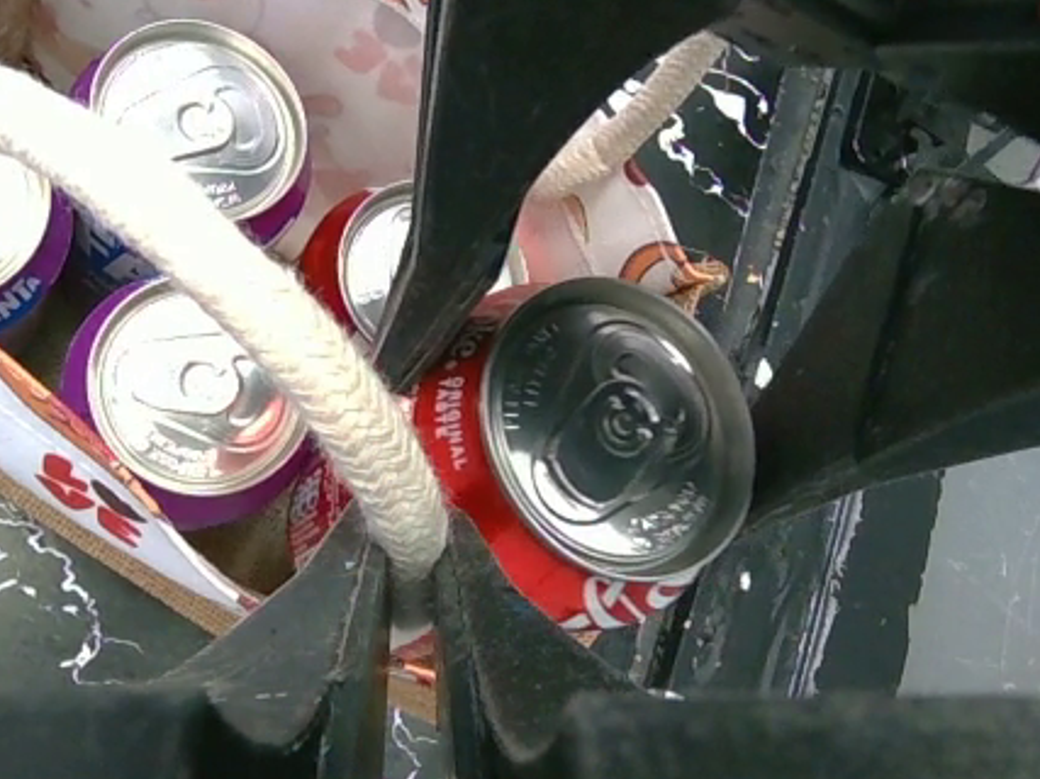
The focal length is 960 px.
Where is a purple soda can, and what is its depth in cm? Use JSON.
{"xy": [174, 395], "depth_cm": 22.2}
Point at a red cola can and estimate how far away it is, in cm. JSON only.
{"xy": [351, 256], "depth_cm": 24.6}
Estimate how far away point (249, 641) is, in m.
0.092
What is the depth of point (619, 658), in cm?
38.9
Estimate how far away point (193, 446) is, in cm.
22.1
